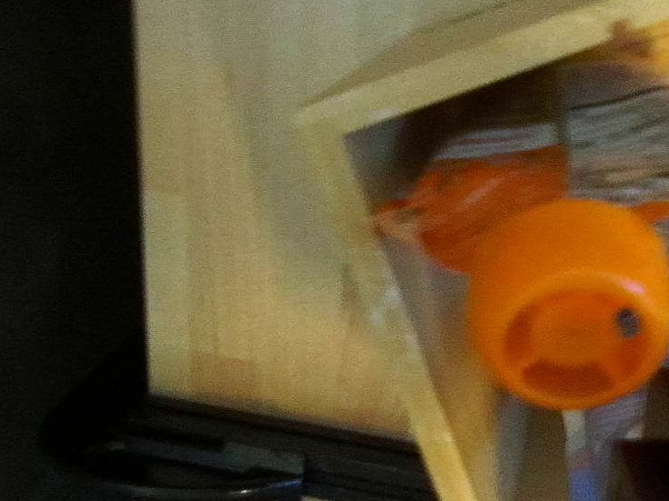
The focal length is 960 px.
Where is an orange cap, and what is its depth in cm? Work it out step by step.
Pixel: (574, 297)
Edge pixels: (572, 200), (572, 408)
Apparent span = 408 − 200 = 208 px
Physical span ≈ 3.2 cm
Depth = focal length × physical span / apparent span = 960 × 3.2 / 208 = 14.8 cm
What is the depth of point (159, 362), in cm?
36.2
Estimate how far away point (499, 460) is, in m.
0.255
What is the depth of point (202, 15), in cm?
30.2
